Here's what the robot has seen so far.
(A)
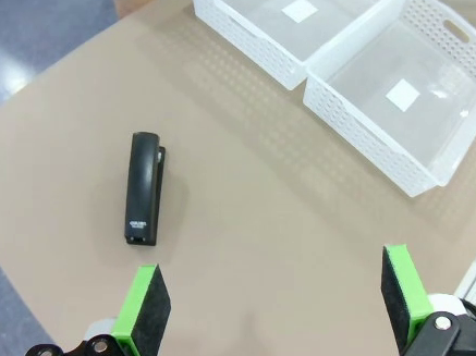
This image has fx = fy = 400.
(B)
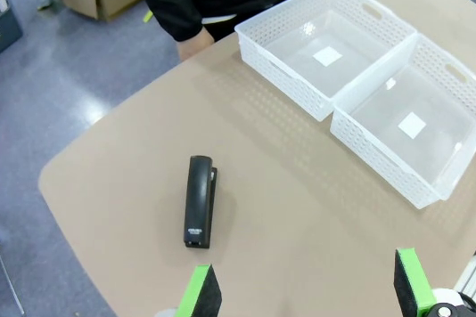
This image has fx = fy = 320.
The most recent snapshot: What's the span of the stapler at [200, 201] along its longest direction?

0.119m

